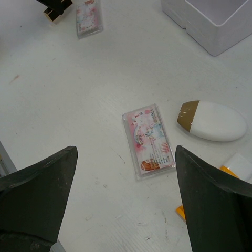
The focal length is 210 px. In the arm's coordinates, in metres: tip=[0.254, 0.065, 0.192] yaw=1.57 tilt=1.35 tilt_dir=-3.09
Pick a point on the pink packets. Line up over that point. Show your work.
Pink packets: pixel (148, 137)
Going straight down, the gripper lands at: (157, 191)
Gap right in the picture ≈ -0.009 m
Gap up in the picture ≈ 0.081 m
Picture right, in the arm's axes = (cos(yaw), sin(yaw)) = (cos(1.57), sin(1.57)) = (0.001, 1.000)
Picture up, in the arm's axes = (-sin(yaw), cos(yaw)) = (-1.000, 0.001)
Move = gap right * picture right + gap up * picture up = -0.009 * (0.001, 1.000) + 0.081 * (-1.000, 0.001) = (-0.081, -0.009) m
Goal = tip + move = (0.254, 0.065) + (-0.081, -0.009) = (0.173, 0.056) m
Length of the move = sqrt((-0.081)^2 + (-0.009)^2) = 0.081 m
Lined up before the move (within 0.02 m)? 0.081 >= 0.02, so no
